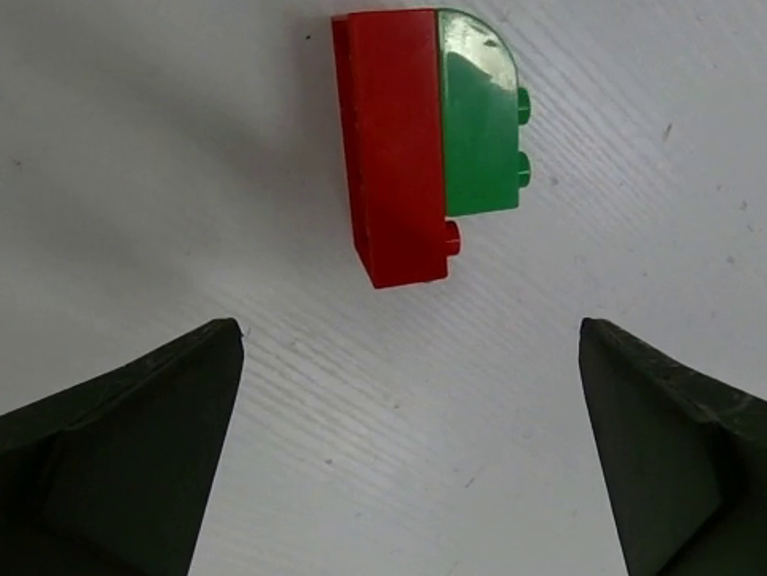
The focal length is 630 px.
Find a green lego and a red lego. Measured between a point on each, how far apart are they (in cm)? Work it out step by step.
Green lego: pixel (482, 130), depth ~ 14.6 cm
Red lego: pixel (396, 149), depth ~ 14.1 cm
Difference in the image plane ~ 2.1 cm
Depth difference = 14.6 - 14.1 = 0.5 cm
Total distance = sqrt(difference in the image plane**2 + depth difference**2) = sqrt(2.1**2 + 0.5**2) = 2.2 cm
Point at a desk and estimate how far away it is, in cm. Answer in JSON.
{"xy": [745, 112], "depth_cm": 20.1}
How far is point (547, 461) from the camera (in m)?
0.228
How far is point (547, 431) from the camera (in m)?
0.223
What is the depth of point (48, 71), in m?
0.144
